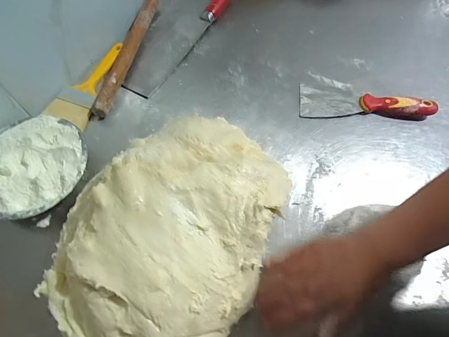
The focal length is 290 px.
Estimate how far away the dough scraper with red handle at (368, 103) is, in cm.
46.7
